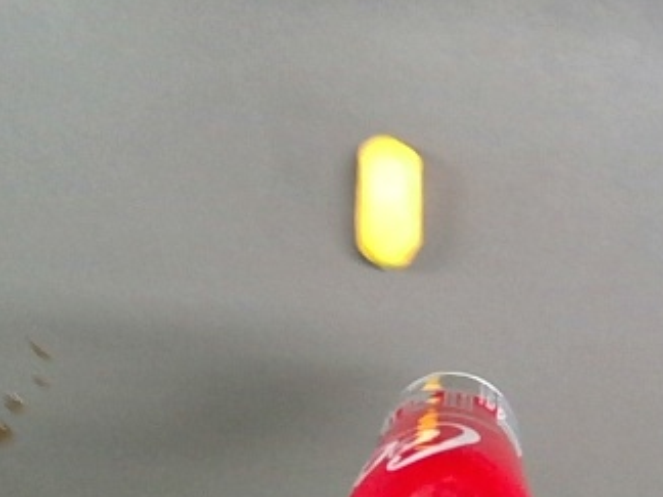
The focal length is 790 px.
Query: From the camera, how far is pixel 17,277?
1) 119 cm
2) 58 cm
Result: 2
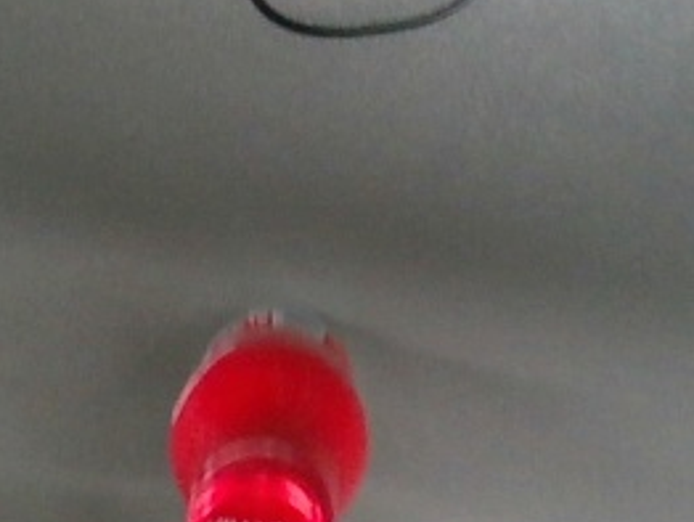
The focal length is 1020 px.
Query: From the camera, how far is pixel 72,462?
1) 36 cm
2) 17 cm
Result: 1
